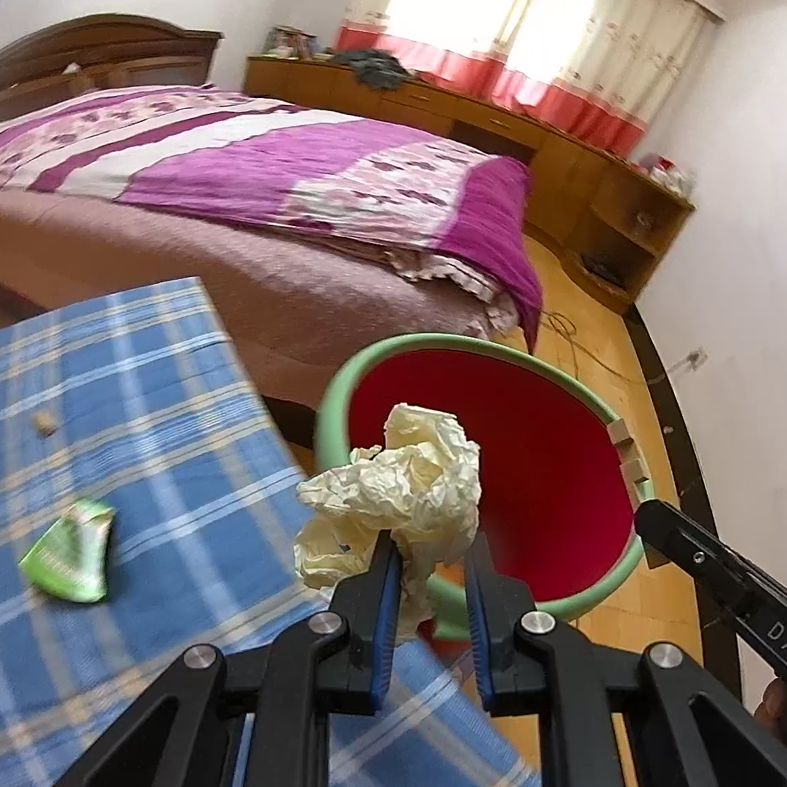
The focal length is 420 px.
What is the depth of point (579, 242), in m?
2.346
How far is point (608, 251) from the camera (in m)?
2.290
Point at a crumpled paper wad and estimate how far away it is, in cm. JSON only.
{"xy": [394, 489], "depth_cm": 11.0}
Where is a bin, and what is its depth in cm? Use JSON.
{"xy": [333, 393], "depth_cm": 26.0}
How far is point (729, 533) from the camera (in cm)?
101.6
